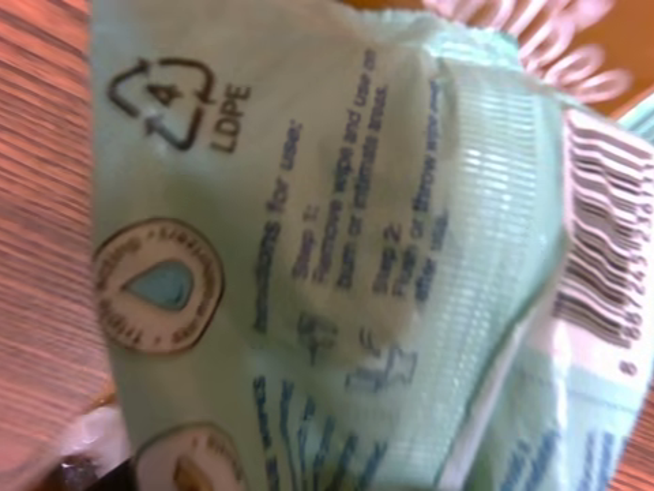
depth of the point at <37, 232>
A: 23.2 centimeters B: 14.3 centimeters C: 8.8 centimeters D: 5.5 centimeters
B
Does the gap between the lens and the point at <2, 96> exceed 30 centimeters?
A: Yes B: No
B
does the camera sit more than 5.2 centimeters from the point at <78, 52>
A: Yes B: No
A
